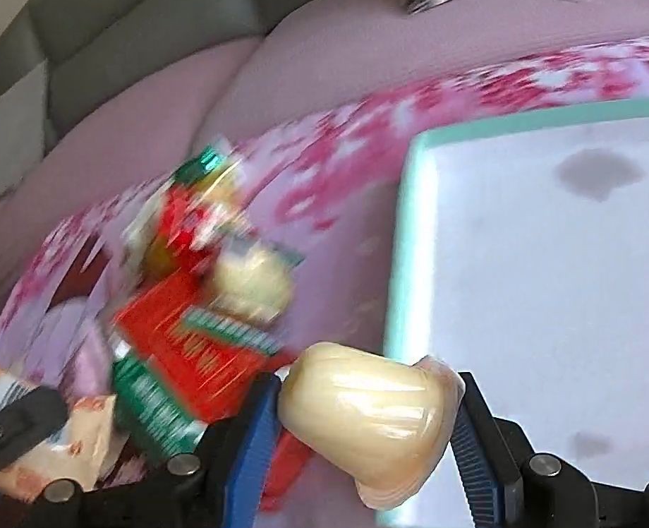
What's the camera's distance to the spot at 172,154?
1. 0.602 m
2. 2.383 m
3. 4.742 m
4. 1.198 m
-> 1
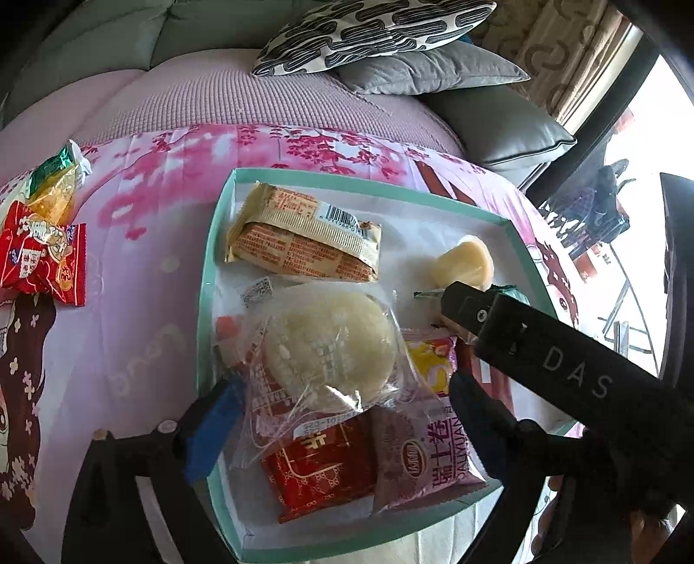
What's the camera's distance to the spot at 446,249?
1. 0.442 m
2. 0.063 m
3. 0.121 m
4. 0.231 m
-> 4
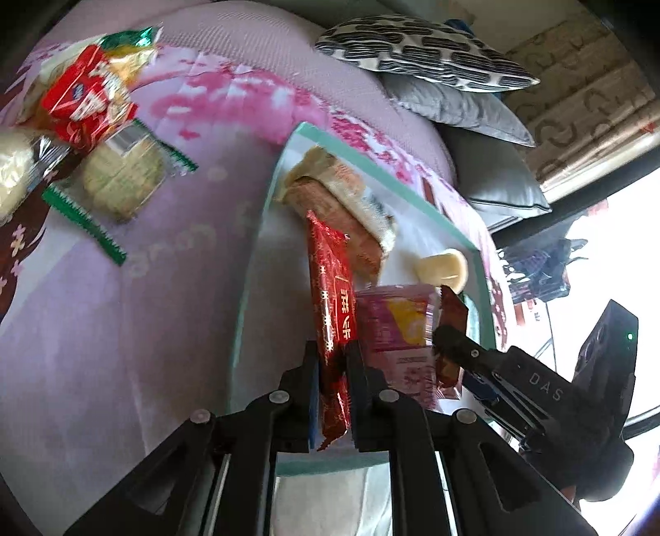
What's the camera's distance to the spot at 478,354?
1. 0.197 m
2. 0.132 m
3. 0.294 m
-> 2
